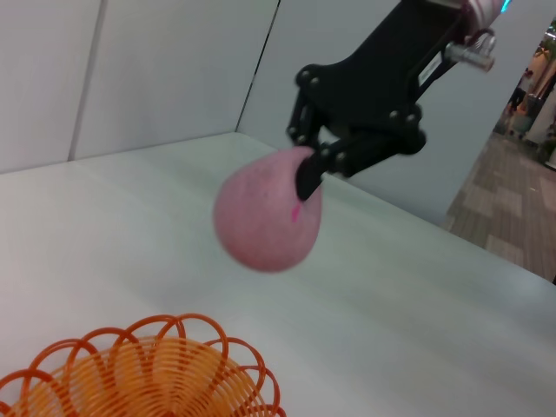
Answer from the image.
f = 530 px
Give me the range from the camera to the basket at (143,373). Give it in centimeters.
Around 31.7 centimeters.
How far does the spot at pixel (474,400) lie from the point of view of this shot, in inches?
I'd say 18.5 inches.
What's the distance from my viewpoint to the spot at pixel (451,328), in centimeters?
About 57.4 centimeters from the camera.
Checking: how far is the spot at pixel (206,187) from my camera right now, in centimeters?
About 69.4 centimeters.
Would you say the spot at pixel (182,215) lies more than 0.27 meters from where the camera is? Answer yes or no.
Yes
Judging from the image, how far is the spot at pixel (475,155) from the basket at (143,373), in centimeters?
About 67.8 centimeters.
